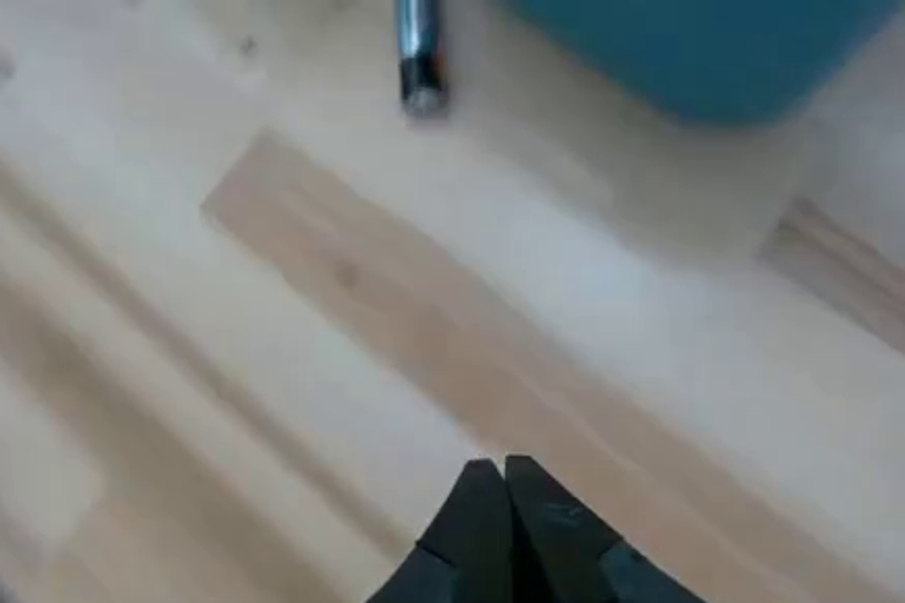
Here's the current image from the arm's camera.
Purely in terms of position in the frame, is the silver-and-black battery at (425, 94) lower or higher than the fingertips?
Higher.
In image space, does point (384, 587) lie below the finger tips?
Yes.
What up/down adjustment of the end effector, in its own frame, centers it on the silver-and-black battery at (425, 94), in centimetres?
6.5 cm up.
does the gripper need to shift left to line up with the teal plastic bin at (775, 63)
No.
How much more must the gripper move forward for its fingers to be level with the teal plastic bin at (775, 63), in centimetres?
8.2 cm.
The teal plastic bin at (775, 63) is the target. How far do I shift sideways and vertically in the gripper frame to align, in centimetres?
7.5 cm right and 7.0 cm up.
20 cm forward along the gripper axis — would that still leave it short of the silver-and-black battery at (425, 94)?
No.
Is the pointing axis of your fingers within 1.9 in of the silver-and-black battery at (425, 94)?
No.
